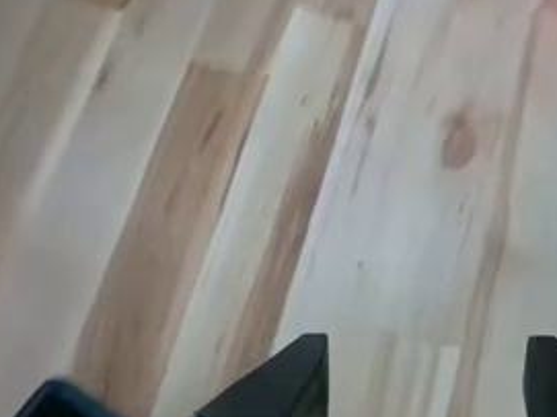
[INFO] nearest pick (the spot at (5,409), the spot at (237,111)): the spot at (5,409)
[INFO] nearest pick (the spot at (473,266), the spot at (237,44)): the spot at (473,266)
[INFO] measured depth of the spot at (422,212): 340 millimetres
[INFO] the spot at (229,136) depth value: 363 millimetres
[INFO] the spot at (83,368) camera range: 323 millimetres
